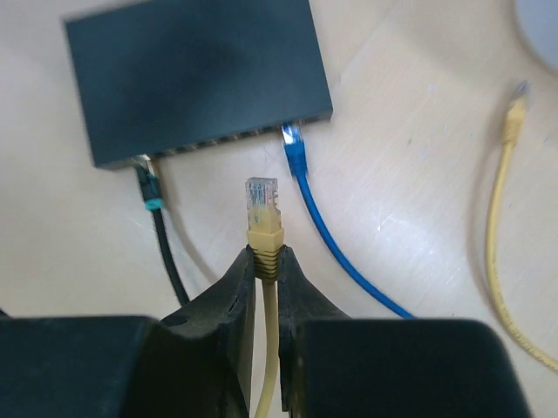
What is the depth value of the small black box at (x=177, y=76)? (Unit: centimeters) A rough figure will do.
21 cm from the camera.
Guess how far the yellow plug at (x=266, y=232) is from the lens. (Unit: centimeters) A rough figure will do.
Depth: 14 cm.
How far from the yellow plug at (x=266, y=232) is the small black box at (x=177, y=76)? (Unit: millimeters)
Roughly 136 mm in a straight line.
